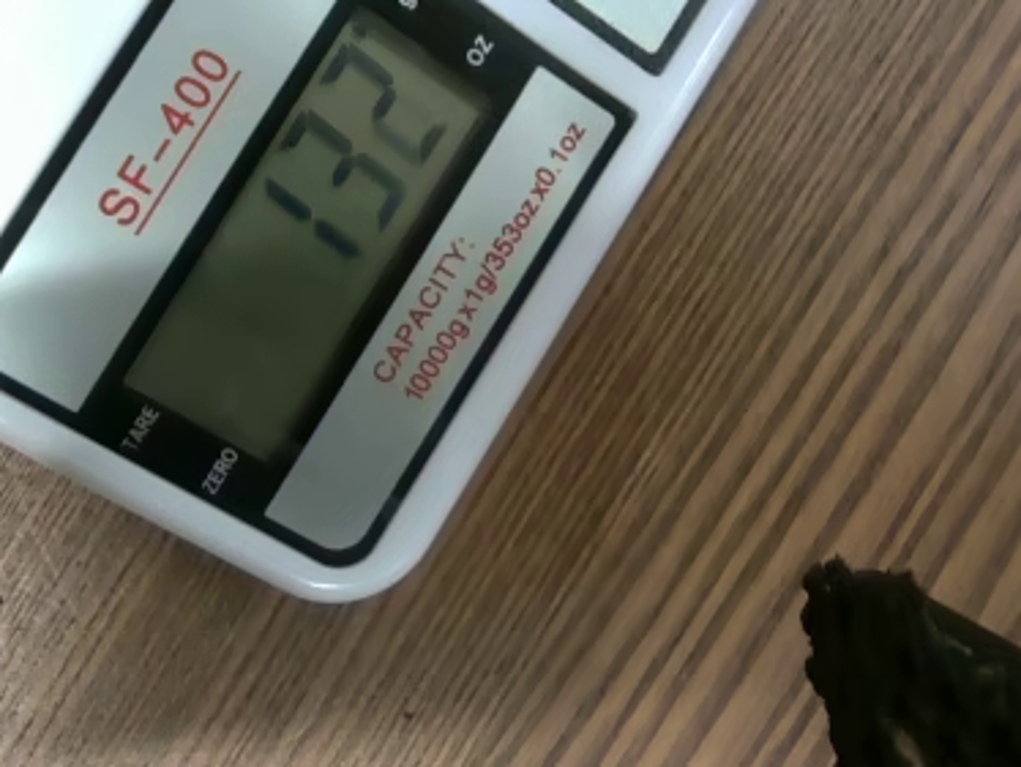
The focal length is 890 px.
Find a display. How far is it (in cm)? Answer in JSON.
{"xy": [247, 345], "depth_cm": 10.4}
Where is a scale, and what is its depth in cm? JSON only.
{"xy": [181, 154], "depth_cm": 10.1}
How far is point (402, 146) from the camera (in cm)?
10.6
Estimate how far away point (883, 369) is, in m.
0.133
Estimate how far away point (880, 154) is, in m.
0.132
